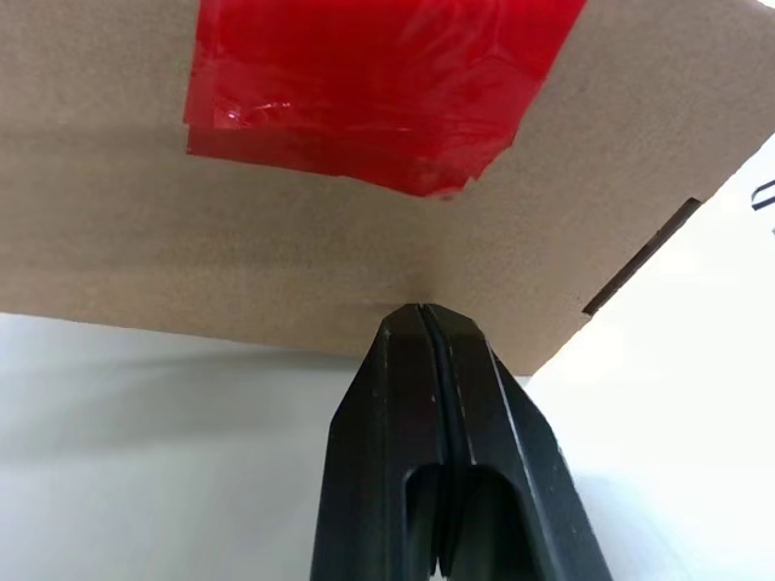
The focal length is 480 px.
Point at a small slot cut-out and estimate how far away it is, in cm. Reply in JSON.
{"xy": [693, 205], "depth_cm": 8.7}
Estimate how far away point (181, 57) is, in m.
0.06
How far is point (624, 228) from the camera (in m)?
0.09
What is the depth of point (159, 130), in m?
0.07
